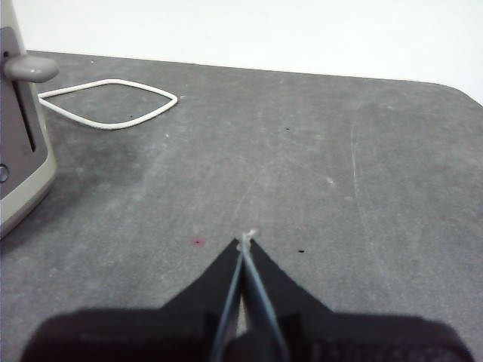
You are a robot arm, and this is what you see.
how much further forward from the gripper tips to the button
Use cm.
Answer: 12.0
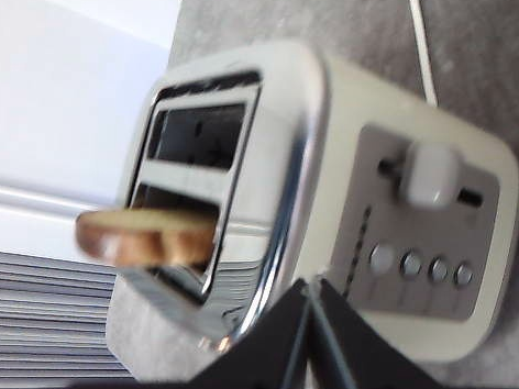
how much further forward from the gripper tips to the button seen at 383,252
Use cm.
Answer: 9.3
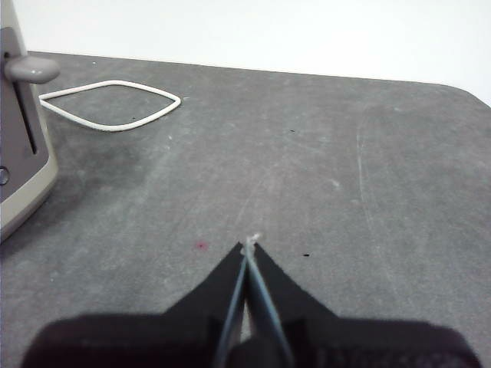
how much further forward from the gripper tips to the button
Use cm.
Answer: 12.1
